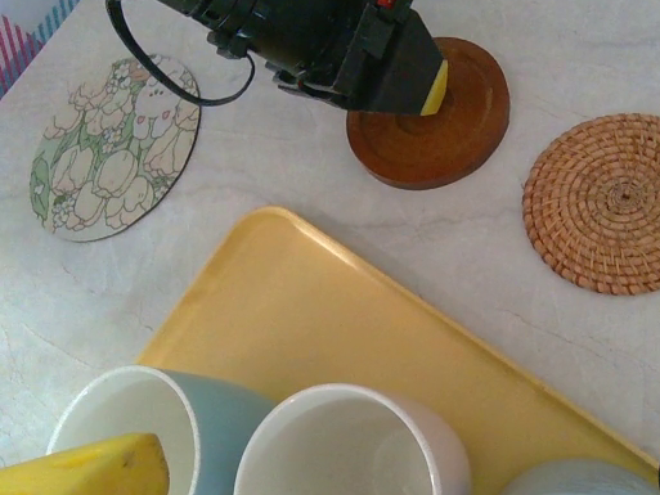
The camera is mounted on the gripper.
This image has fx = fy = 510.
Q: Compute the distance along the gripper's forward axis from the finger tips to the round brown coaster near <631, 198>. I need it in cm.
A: Roughly 19.6 cm ahead of the tips.
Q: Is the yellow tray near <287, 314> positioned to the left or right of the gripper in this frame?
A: Looks like left.
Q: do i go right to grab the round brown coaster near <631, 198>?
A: Yes
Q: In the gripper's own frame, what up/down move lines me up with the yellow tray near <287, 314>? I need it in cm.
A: You'd move 9.7 cm down.
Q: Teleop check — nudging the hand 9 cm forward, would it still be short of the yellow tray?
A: Yes
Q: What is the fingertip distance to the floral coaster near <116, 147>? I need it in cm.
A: I estimate 44.0 cm.
